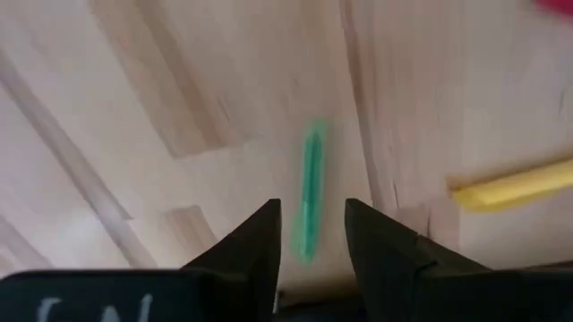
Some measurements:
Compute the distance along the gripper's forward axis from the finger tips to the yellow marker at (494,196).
It's 4.1 centimetres.

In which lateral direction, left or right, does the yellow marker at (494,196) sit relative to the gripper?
Right, that's it.

